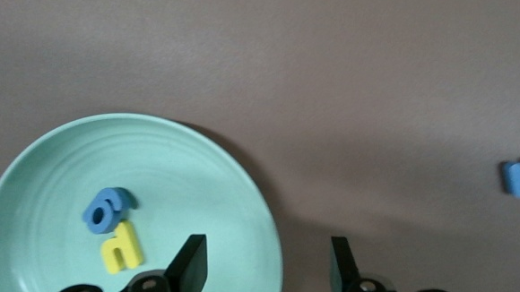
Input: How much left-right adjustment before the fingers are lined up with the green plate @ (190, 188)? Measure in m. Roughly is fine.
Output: Maybe 0.06 m left.
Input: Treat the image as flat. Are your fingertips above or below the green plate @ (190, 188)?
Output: In the image, the fingertips are below the green plate @ (190, 188).
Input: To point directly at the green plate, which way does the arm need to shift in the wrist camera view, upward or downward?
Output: Go up.
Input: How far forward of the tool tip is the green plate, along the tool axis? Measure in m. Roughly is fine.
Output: 0.08 m forward.
